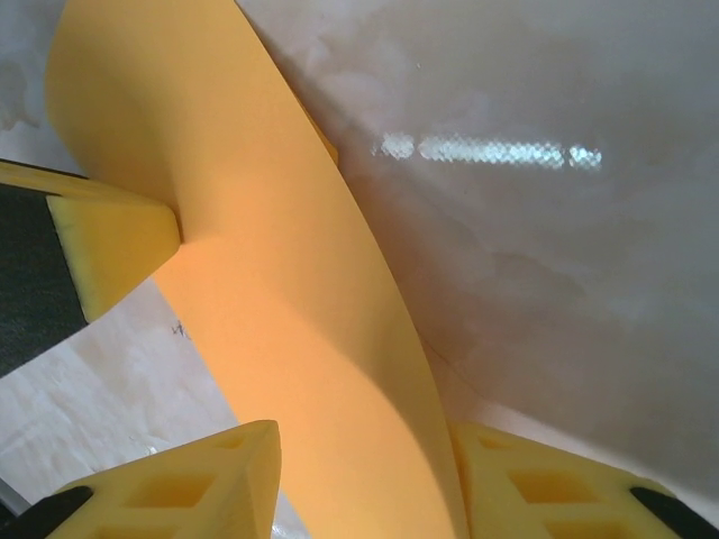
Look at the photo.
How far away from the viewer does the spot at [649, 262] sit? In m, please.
0.081
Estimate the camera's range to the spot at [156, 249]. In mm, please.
124
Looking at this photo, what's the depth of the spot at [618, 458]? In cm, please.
9.3
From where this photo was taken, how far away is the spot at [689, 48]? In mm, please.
71
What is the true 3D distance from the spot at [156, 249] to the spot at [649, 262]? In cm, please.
11.9
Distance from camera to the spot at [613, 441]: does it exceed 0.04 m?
Yep.
